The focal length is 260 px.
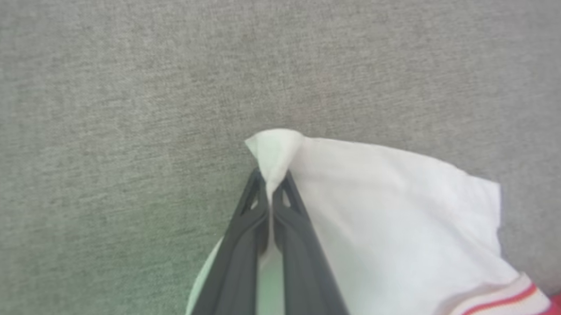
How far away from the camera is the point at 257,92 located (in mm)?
120

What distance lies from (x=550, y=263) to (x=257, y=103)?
0.577 ft

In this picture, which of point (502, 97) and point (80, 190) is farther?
point (502, 97)

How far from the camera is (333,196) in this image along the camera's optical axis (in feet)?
0.379

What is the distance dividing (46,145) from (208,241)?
8.0 centimetres

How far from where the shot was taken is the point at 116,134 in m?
0.113

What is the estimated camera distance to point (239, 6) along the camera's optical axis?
0.408 ft

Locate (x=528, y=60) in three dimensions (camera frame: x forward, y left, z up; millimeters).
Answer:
(139, -139, 55)

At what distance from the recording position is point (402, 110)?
5.02 inches

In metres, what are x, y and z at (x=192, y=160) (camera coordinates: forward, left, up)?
(0.115, 0.038, -0.001)

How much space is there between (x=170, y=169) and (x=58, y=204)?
0.048 meters

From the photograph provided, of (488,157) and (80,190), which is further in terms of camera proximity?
(488,157)

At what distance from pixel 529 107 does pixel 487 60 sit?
0.035 meters

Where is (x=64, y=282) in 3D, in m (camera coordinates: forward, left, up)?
(0.107, 0.089, -0.052)

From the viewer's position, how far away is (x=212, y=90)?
0.389ft

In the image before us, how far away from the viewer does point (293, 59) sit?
0.407 ft

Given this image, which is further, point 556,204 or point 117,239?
point 556,204

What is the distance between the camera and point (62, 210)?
0.109 metres

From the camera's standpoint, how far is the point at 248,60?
0.399 ft

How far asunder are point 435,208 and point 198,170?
0.109m

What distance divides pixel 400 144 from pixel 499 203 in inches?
2.43
